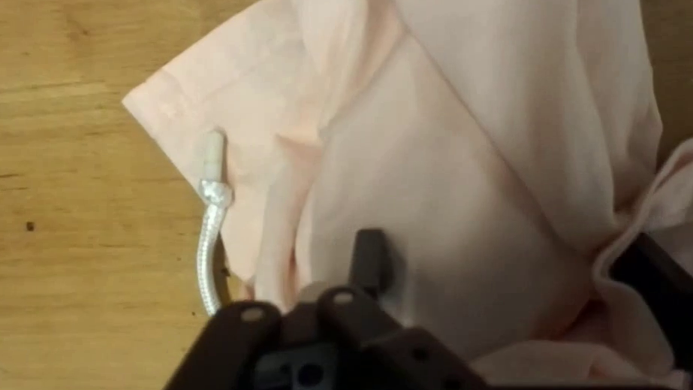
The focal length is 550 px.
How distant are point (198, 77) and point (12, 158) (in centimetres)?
10.0

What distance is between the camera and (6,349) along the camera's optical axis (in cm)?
29.2

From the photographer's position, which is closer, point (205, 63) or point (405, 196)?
point (405, 196)

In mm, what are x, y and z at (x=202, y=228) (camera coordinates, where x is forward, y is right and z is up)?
(241, -61, -14)

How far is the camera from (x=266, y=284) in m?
0.18

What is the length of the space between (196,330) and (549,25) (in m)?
0.20

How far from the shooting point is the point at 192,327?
10.30 inches

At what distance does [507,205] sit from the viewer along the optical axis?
0.15 m

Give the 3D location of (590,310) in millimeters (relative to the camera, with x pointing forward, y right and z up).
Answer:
(152, 70, -33)

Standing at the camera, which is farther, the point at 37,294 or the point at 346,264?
the point at 37,294

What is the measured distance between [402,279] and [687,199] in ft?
0.29

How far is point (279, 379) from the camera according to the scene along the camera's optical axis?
0.11 metres

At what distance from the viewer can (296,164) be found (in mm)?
192

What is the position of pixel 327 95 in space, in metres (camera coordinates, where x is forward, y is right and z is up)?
(0.179, -0.006, 0.032)

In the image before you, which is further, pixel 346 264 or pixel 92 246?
pixel 92 246

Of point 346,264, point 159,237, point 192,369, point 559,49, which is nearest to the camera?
point 192,369

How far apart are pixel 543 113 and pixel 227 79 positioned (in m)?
0.12

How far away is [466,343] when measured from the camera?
0.492ft

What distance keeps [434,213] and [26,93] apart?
0.620 ft

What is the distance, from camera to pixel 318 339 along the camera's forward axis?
115 mm

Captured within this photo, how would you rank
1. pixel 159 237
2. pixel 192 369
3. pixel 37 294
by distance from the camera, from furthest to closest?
pixel 37 294 → pixel 159 237 → pixel 192 369

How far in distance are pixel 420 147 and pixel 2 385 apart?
0.27 metres

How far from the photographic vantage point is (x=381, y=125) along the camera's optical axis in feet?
0.53
